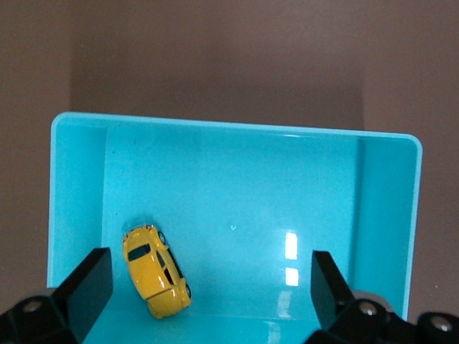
- what depth is the turquoise bin at
a. 162 centimetres
b. 20 centimetres
c. 80 centimetres
d. 40 centimetres
- d
- How long do you think the yellow beetle car is?
a. 10 centimetres
b. 16 centimetres
- a
- How far from the camera would you say the yellow beetle car is?
a. 77 centimetres
b. 36 centimetres
- b
- need width of the yellow beetle car
a. 9 centimetres
b. 3 centimetres
c. 5 centimetres
- c
